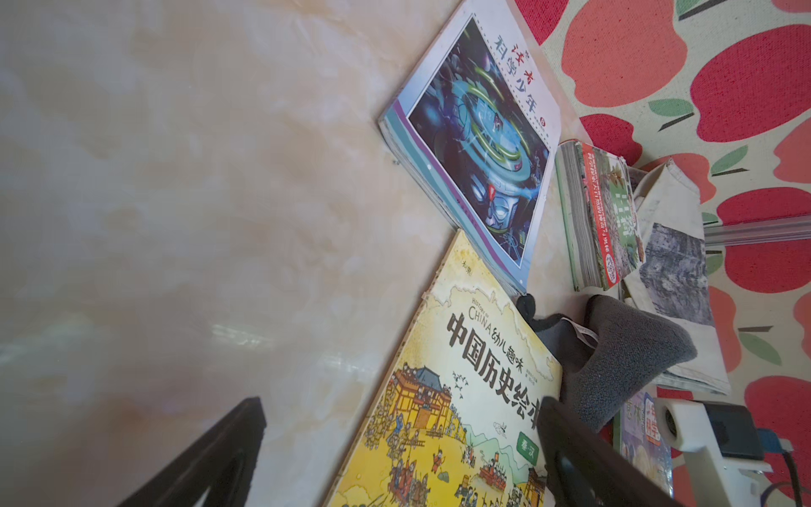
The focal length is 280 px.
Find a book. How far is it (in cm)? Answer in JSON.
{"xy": [446, 446], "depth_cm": 18.7}
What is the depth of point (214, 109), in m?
0.122
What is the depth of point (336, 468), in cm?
13.9
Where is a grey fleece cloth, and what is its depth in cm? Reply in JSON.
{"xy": [646, 344], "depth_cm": 25.4}
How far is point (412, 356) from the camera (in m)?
0.176
